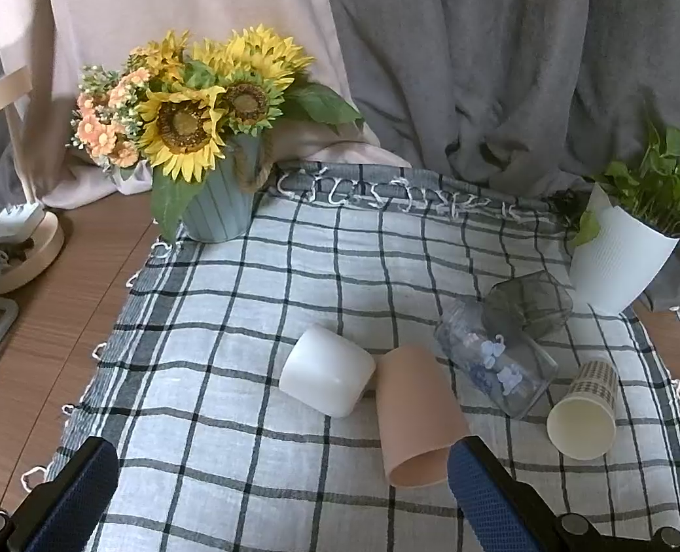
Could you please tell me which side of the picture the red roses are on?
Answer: They're yellow sunflowers, on the left.
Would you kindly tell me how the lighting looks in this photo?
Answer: Soft and fairly even
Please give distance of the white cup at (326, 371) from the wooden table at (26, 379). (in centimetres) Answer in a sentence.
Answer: The straight-line distance between the white cup at (326, 371) and the wooden table at (26, 379) is 33.7 cm.
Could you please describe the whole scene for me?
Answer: Several cups and clear containers lie on a black and white checked cloth, with two dark gripper fingers reaching in from the bottom edge. Behind them are a bucket-like pot of sunflowers and orange flowers on the left and a white pot with a green plant on the right. Pinkish and grey curtains hang at the back, and some wooden flooring shows at the side.
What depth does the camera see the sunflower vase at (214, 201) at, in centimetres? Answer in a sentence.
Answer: The camera is separated from the sunflower vase at (214, 201) by 46.1 cm.
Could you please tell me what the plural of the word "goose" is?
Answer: Geese
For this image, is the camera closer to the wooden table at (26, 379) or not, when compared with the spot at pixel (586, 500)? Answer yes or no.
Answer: No.
